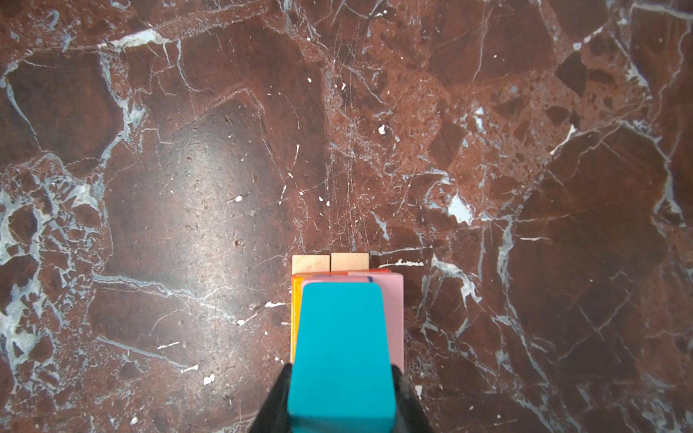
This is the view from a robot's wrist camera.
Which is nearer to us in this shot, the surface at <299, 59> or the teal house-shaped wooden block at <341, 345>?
teal house-shaped wooden block at <341, 345>
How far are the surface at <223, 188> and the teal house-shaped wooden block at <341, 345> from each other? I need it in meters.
0.148
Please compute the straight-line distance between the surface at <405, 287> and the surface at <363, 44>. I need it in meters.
0.172
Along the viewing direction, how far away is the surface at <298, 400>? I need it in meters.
0.073
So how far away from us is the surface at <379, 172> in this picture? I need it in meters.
0.194
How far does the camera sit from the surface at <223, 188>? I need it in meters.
0.189
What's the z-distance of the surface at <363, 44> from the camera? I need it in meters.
0.204
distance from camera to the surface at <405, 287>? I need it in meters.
0.185
